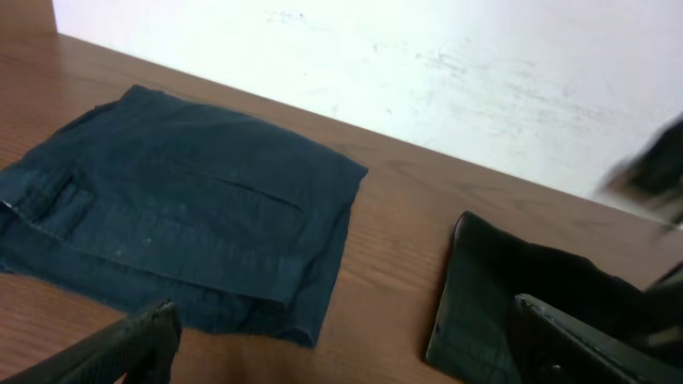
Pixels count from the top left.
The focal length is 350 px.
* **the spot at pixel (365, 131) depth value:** 0.590m
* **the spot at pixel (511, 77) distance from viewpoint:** 0.523m
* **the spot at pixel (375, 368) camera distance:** 0.254m
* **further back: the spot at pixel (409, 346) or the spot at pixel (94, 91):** the spot at pixel (94, 91)
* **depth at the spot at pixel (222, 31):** 0.543m
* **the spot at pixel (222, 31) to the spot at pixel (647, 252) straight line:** 0.740m
